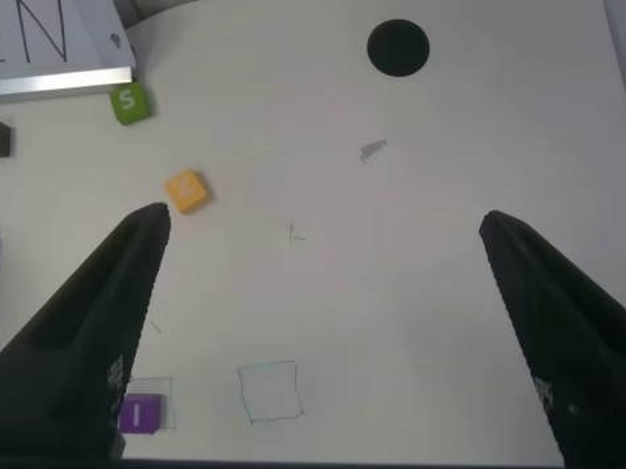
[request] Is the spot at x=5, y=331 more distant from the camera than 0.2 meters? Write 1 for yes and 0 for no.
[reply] 1
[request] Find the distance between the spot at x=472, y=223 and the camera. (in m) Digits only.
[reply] 0.384
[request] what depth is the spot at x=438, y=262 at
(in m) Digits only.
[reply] 0.379
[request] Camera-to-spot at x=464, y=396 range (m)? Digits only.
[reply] 0.363
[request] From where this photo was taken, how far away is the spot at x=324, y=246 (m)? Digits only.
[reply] 0.379
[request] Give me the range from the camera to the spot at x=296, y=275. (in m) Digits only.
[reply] 0.375
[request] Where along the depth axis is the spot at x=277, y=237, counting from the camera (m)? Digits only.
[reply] 0.379
